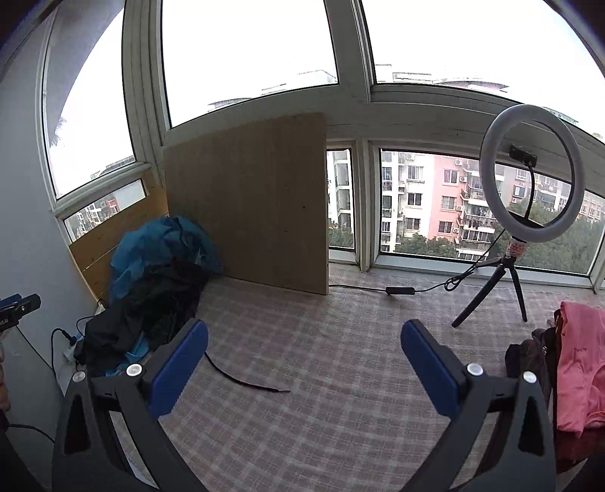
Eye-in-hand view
The image puts point (276, 170) at a depth of 18.8 inches.
Point (121, 359) is at a depth of 14.4 inches.
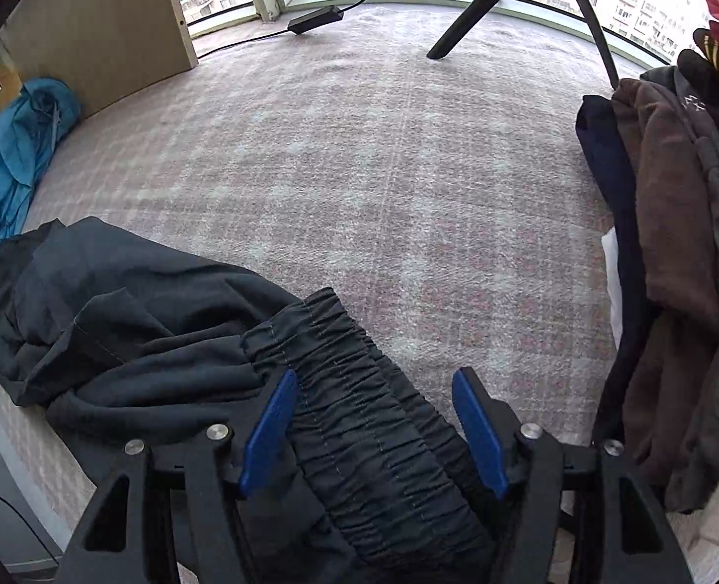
The image puts point (286, 250) at a depth of 6.5 inches.
Point (433, 82) is at a depth of 7.7 inches.
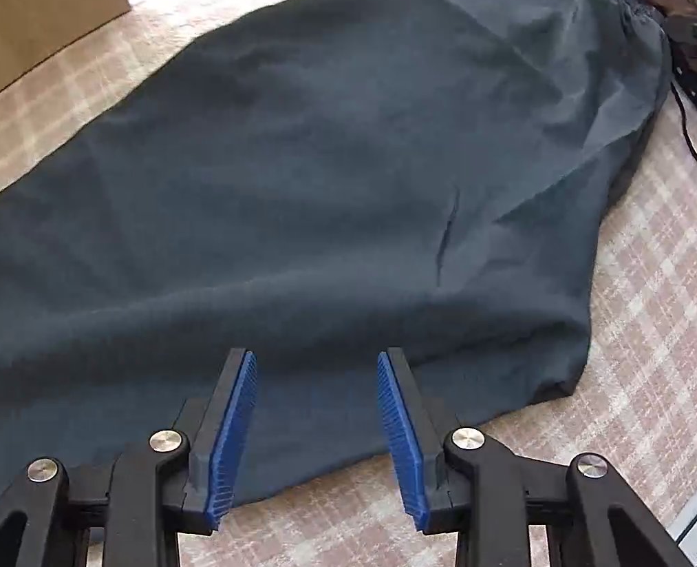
The image puts point (192, 89) at a depth of 8.5 inches.
Point (400, 243) is at a depth of 8.1 inches.
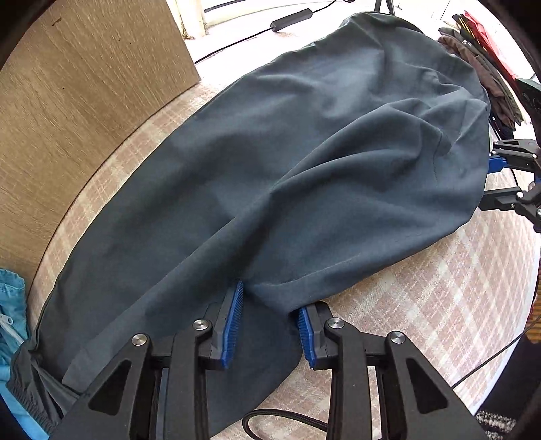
The image puts point (136, 131) at a depth of 6.1 inches.
Point (181, 188) is at a depth of 5.0 inches.
